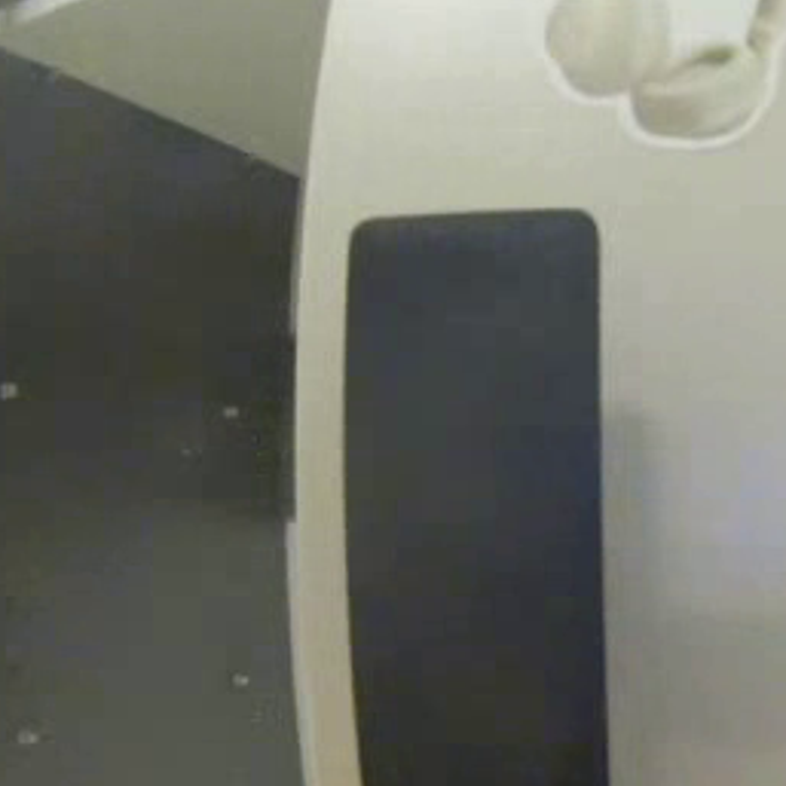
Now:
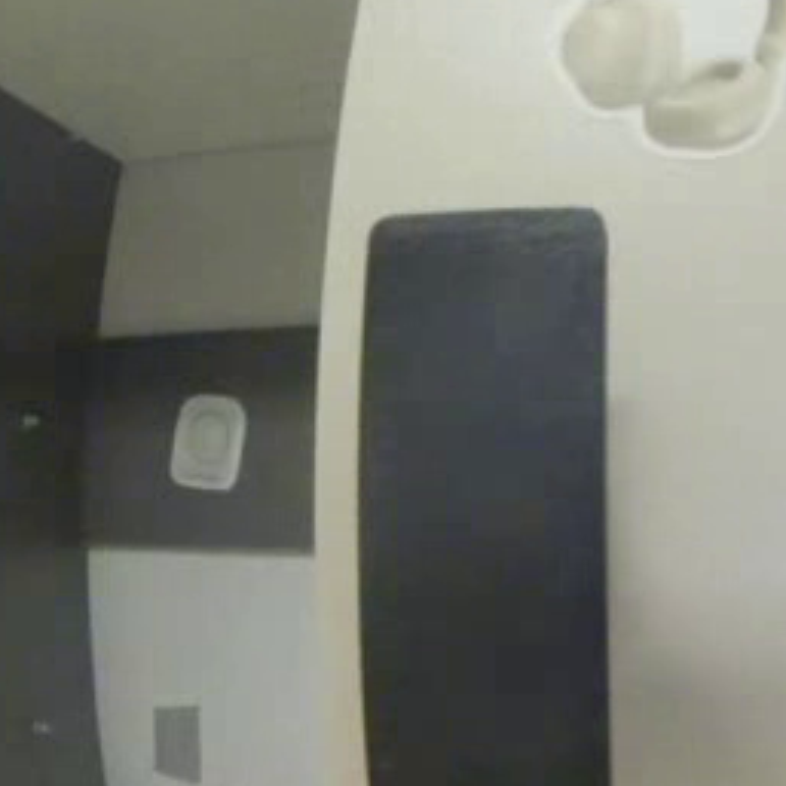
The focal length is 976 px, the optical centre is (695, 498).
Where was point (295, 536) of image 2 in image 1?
hidden
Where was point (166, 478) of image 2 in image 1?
hidden
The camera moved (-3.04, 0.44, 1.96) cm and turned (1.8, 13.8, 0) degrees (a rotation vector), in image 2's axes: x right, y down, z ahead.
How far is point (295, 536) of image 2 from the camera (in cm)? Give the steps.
Same point in image 1: hidden, so can't triangulate
Estimated depth: about 42.6 cm
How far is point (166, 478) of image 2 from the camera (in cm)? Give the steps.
Same point in image 1: hidden, so can't triangulate
Estimated depth: about 42.1 cm
